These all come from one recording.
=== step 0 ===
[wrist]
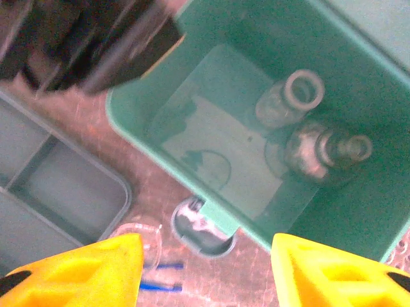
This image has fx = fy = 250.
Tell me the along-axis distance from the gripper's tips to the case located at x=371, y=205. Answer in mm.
89 mm
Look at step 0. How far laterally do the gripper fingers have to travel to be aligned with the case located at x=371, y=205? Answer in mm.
Right: 129 mm
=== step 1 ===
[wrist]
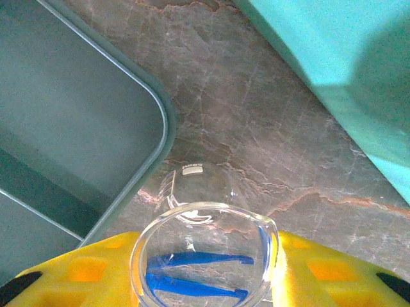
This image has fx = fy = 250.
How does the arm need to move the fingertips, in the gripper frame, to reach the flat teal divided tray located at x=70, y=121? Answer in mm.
Left: 69 mm / up: 31 mm / forward: 50 mm
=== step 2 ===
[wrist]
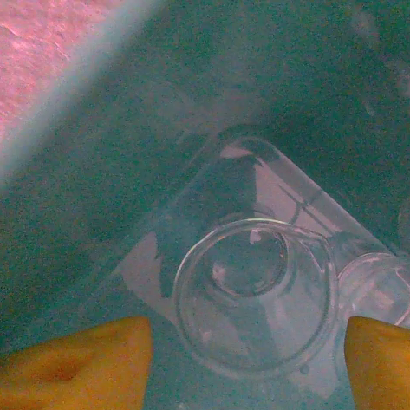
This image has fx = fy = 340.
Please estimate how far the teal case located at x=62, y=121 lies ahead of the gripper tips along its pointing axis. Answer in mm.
84 mm
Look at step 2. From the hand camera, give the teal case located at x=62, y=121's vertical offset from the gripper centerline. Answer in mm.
Up: 40 mm
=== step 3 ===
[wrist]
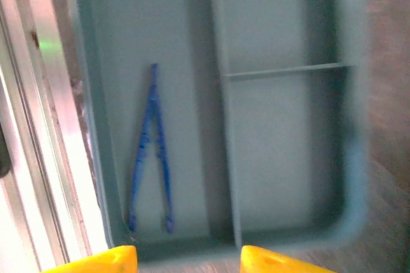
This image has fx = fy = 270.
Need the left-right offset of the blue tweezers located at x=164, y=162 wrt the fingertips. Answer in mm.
Left: 16 mm
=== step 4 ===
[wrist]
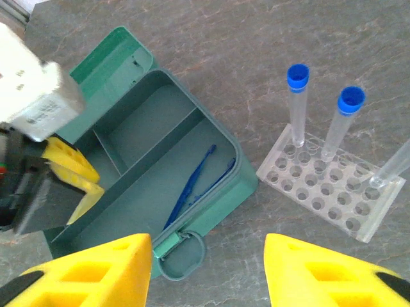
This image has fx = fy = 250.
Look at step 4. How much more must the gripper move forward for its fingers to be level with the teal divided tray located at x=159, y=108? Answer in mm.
218 mm
